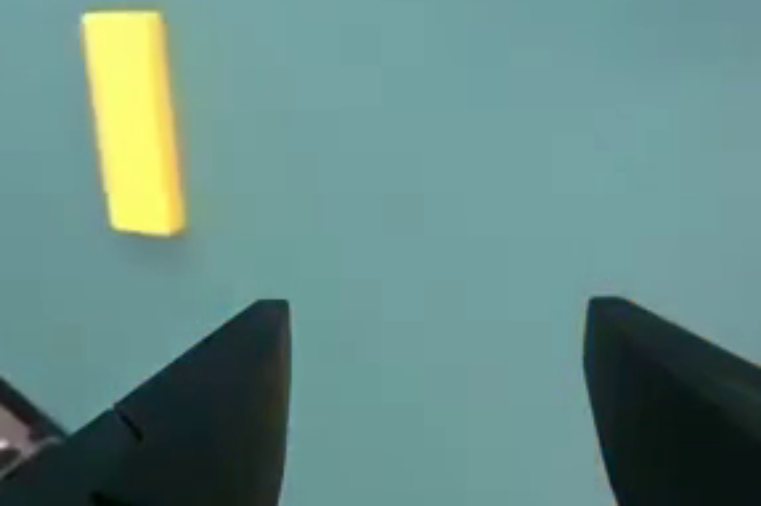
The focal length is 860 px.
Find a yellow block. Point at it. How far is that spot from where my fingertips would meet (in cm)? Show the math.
Where the fingertips would meet: at (461, 347), depth ≈ 10.9 cm
Yellow block: at (120, 33), depth ≈ 33.5 cm
Forward = object depth - fingertip depth = 33.5 - 10.9 = 22.6 cm
Right of the fingertips ≈ -11.1 cm
Down from the fingertips ≈ -8.4 cm
Distance = √(forward² + right² + down²) = √(22.6² + (-11.1)² + (-8.4)²) = 26.5 cm
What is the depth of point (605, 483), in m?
0.319
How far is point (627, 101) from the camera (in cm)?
27.4
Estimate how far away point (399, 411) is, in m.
0.349
